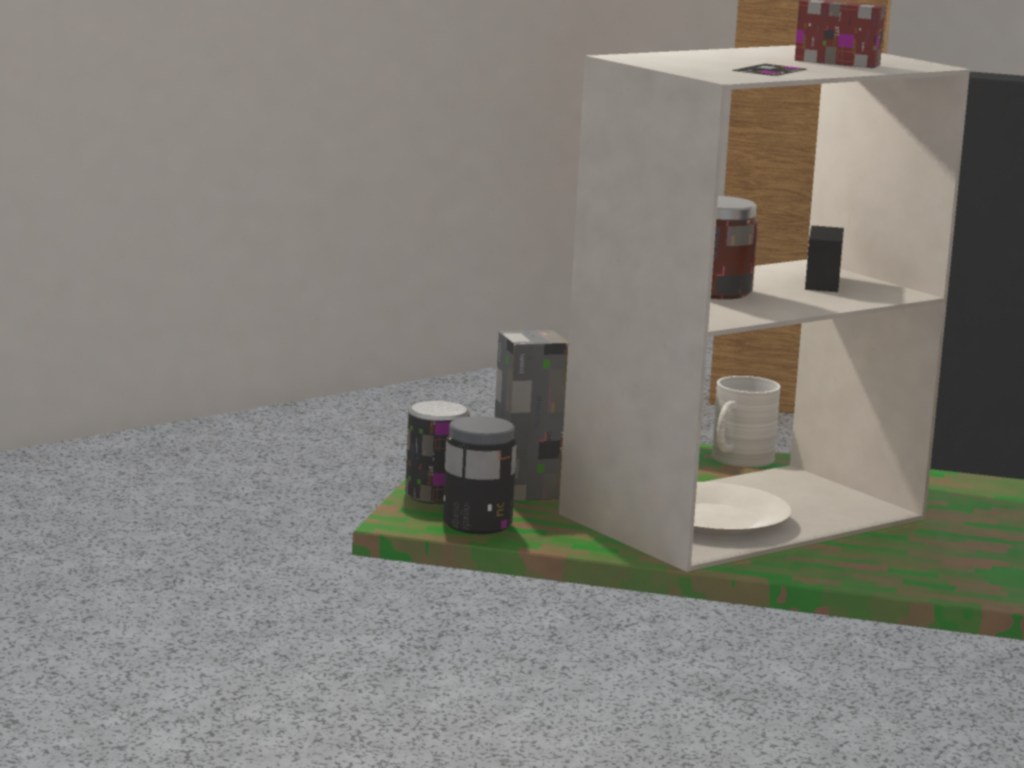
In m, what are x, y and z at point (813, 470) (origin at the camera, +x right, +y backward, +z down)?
(0.383, -3.048, 0.110)

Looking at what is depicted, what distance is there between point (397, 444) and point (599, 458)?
259.0cm

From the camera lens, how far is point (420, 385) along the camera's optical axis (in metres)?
5.840

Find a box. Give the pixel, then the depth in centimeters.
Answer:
[839, 33], 273.8 centimeters

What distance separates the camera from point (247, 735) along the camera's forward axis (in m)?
3.774

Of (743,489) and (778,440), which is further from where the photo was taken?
(778,440)

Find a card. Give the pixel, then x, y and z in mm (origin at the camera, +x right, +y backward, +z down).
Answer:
[769, 69], at (287, -2674, -351)

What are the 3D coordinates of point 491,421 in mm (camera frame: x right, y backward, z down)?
(-24, -2788, 44)

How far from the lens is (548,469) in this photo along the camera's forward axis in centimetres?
290.1

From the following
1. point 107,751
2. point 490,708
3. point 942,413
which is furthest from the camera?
point 942,413

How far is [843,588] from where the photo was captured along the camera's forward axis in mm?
2654

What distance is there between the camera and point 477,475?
2747 mm

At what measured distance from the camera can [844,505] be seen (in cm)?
292.8

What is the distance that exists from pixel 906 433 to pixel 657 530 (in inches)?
15.12

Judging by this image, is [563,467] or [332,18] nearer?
[563,467]

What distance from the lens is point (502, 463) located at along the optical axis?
9.031 ft

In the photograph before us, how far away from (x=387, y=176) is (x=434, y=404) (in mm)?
2841

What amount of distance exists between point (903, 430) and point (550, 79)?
10.375 feet

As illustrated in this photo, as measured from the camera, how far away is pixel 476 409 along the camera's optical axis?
18.560ft
